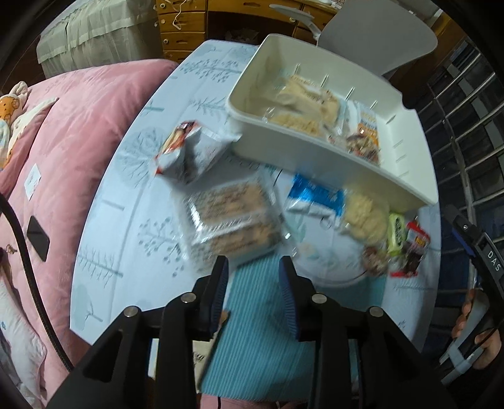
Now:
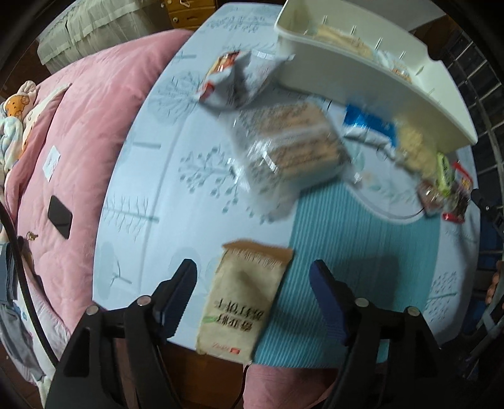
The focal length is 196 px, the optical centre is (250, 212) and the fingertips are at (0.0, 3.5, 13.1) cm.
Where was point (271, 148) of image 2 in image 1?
[206, 237]
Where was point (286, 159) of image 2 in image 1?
[218, 247]
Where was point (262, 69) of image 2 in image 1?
[209, 149]
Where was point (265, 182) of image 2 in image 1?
[201, 263]
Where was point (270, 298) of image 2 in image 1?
[209, 347]
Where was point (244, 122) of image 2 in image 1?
[188, 207]
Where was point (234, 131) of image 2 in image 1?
[181, 211]
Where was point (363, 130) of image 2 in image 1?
[307, 204]
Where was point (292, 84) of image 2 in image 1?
[244, 154]
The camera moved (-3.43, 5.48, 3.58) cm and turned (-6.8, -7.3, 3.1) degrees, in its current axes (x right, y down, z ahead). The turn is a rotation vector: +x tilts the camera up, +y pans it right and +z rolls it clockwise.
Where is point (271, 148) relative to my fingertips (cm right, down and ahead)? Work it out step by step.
Same point in image 1: (206, 237)
Lens distortion: small
With the camera's turn undone = (206, 237) rotated by (6.8, 7.3, -3.1) degrees = (233, 215)
Disparity in y = 215 - 148 = 67 px
Pixels from centre = 215 - 212 = 3 px
Depth = (focal length * move down - pixels from centre * move ahead) / disparity = (196 * 5.48 - 3 * 3.58) / 67 = (1074.08 - 10.74) / 67 = 1063.34 / 67 = 15.9 cm
Right of the camera = (x - centre x) * depth / focal length = (271 - 250) * 15.9 / 196 = 1.7 cm
Down from the camera = (y - centre y) * depth / focal length = (148 - 212) * 15.9 / 196 = -5.2 cm
From the fingertips = (right, down, depth) - fingertips = (1.7, -5.2, 15.9) - (0.0, 3.5, 13.1) = (1.7, -8.7, 2.8) cm
Would the fingertips close on that exact spot? no
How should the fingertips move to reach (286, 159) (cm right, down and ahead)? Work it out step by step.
Same point in image 1: (218, 247)
Lens distortion: small
With the camera's turn undone = (218, 247) rotated by (6.8, 7.3, -3.1) degrees = (245, 224)
Disparity in y = 224 - 159 = 65 px
Pixels from centre = 224 - 212 = 12 px
Depth = (focal length * move down - pixels from centre * move ahead) / disparity = (196 * 5.48 - 12 * 3.58) / 65 = (1074.08 - 42.96) / 65 = 1031.12 / 65 = 15.9 cm
Right of the camera ~ 3.0 cm
Down from the camera ~ -4.5 cm
From the fingertips = (right, down, depth) - fingertips = (3.0, -4.5, 15.9) - (0.0, 3.5, 13.1) = (3.0, -8.0, 2.8) cm
Would the fingertips close on that exact spot? no
